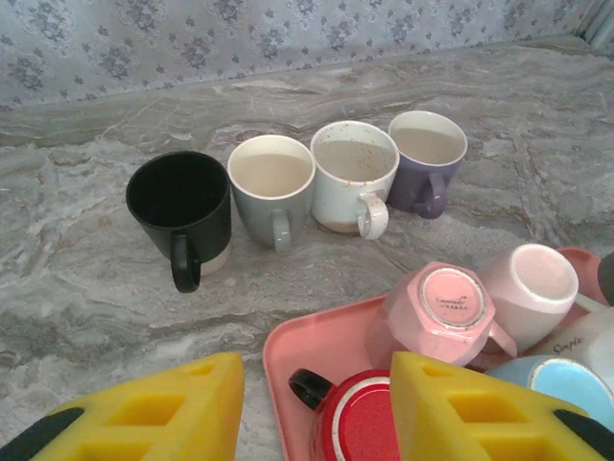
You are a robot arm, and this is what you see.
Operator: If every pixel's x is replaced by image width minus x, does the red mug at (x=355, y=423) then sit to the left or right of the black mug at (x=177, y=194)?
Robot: Left
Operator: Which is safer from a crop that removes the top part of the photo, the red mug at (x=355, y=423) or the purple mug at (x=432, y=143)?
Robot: The red mug
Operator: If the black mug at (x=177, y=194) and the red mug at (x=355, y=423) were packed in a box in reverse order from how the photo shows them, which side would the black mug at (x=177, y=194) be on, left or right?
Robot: Right
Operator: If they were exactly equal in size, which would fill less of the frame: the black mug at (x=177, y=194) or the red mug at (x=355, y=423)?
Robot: The black mug
